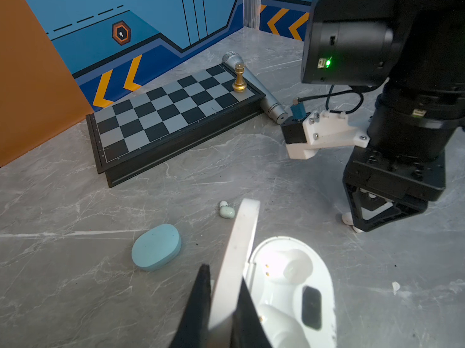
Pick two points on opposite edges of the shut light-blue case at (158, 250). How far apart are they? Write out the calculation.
Real span ≈ 4.4 cm
Edges: (146, 232), (167, 262)
Span in the image = √((167 - 146)² + (262 - 232)²) = 37 px
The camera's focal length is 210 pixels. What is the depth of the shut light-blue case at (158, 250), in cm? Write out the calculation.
Distance = focal length · real span / span in the image = 210 · 4.4 / 37 = 25.0 cm
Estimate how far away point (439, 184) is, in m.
0.166
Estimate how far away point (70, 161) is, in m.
0.396
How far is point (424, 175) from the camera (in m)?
0.174
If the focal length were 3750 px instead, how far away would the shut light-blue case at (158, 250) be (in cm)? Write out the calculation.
Distance = focal length · real span / span in the image = 3750 · 4.4 / 37 = 445.9 cm
